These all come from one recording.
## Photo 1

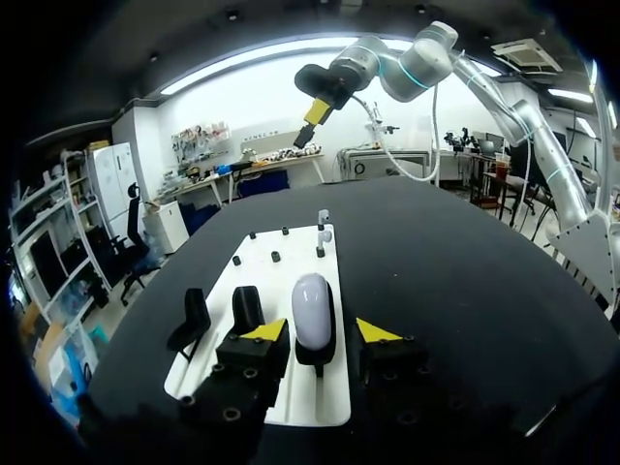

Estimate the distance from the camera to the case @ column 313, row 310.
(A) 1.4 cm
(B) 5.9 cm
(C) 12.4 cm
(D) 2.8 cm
C
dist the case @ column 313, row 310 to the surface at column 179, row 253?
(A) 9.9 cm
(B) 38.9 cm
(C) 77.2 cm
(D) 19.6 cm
B
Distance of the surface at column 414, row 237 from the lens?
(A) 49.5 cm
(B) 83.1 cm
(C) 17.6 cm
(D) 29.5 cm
D
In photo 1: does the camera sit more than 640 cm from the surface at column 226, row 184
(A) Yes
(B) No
B
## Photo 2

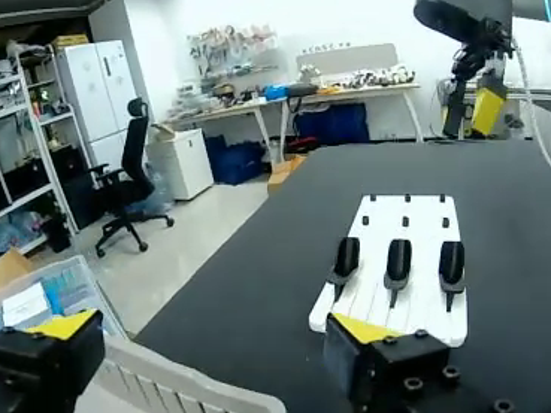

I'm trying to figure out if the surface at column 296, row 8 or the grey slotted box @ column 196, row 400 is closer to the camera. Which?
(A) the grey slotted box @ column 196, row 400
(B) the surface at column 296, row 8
A
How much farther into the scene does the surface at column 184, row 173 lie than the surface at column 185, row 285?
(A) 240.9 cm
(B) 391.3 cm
A
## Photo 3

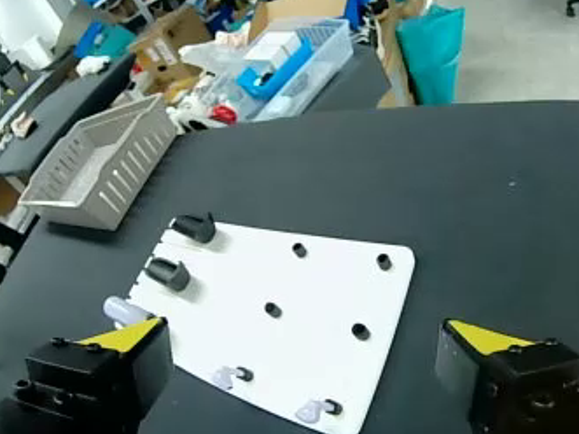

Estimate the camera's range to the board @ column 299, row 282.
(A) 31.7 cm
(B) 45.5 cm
A
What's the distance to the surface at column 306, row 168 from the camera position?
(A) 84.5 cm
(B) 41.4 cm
B
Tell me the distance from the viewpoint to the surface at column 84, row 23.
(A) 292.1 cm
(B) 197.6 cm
A
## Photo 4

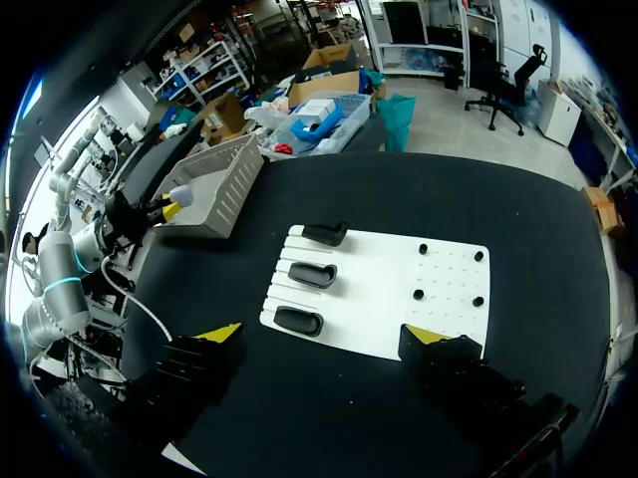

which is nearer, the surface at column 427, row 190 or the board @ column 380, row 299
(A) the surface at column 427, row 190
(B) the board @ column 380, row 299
B
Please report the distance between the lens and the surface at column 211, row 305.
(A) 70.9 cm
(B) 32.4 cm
B
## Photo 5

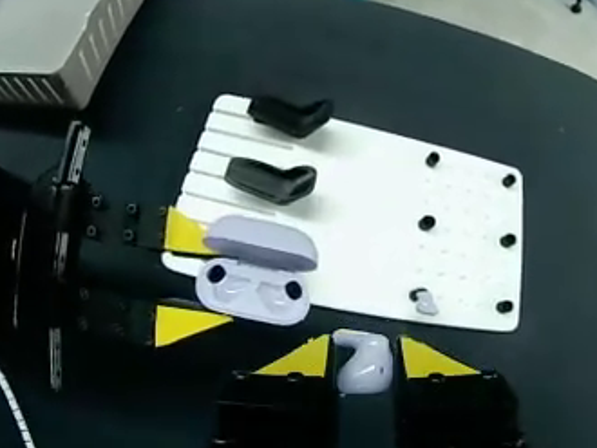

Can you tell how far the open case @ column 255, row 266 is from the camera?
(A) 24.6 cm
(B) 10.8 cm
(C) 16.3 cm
C
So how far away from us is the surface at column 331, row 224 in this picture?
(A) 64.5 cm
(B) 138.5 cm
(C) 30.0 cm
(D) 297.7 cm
C
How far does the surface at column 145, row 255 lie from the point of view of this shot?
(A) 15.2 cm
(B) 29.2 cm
B
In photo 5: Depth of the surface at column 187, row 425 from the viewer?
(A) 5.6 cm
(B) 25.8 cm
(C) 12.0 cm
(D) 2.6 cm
B
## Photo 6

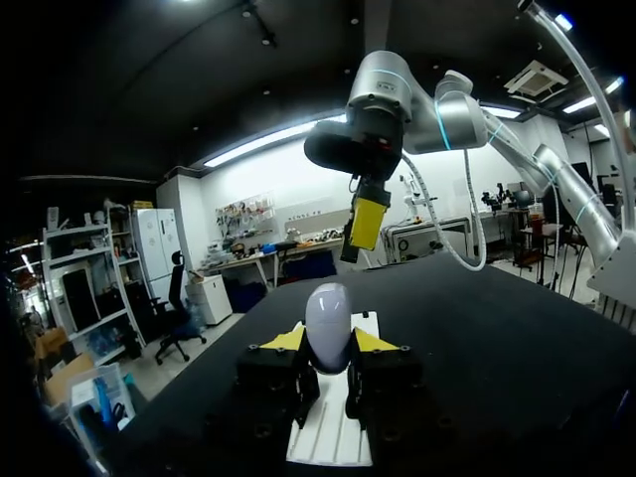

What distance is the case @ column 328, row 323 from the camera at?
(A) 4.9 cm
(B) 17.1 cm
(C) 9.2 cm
C
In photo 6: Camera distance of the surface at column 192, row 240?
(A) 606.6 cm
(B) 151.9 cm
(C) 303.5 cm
C
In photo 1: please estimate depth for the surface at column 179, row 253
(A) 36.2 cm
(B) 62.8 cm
A
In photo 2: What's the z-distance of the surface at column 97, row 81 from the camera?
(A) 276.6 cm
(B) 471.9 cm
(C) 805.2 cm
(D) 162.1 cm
A
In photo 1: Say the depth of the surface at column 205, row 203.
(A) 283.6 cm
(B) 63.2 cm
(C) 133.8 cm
A
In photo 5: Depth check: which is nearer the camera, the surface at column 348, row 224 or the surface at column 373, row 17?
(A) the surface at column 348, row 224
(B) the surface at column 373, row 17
A
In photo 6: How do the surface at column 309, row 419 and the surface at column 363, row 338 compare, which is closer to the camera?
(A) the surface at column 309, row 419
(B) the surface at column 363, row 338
B
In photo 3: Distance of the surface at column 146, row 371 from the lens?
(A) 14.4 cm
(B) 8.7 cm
B
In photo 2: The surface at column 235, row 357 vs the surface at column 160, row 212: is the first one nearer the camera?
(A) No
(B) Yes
B
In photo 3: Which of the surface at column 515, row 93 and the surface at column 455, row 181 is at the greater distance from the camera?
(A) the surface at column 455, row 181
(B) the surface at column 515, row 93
B
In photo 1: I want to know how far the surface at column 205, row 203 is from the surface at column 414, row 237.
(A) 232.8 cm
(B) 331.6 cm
B
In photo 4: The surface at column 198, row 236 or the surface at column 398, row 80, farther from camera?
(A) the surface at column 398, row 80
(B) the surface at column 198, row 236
A
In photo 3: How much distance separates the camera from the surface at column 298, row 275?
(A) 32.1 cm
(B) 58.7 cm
A
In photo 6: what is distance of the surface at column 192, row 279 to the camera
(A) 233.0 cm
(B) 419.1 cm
A
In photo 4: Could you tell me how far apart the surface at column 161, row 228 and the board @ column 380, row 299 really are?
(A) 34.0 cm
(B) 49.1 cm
B
